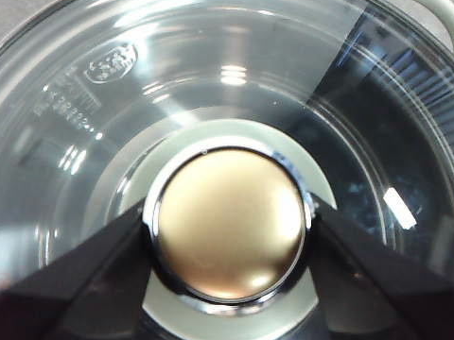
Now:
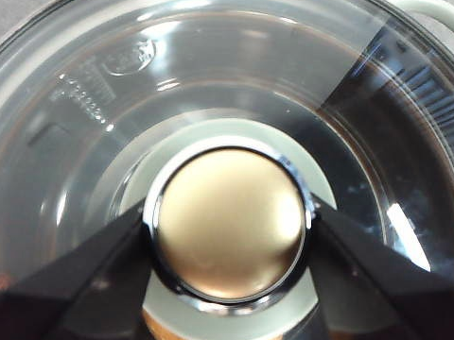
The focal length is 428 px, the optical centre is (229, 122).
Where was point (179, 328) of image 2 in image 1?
moved
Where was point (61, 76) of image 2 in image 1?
[45, 89]
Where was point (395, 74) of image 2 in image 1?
[380, 59]
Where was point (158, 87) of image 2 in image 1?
[143, 91]
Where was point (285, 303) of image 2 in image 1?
moved
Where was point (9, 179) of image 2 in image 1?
[2, 196]
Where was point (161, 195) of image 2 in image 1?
moved
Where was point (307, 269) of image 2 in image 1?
on the gripper
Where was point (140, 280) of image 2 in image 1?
on the gripper
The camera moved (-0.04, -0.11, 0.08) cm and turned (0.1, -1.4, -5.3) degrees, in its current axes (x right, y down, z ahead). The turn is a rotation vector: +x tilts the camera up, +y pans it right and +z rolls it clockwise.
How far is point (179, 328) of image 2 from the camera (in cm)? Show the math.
In image 1: it moved, so can't triangulate
Depth by eye ~ 10.2 cm
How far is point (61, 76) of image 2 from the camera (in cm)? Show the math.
In image 1: (45, 89)
Lens distortion: small
Without the rotation = (45, 89) rotated by (-0.1, 1.4, 5.3) degrees = (61, 74)
Parallax in y = 74 - 76 = -2 px, too small to triangulate
Depth by eye ~ 16.3 cm
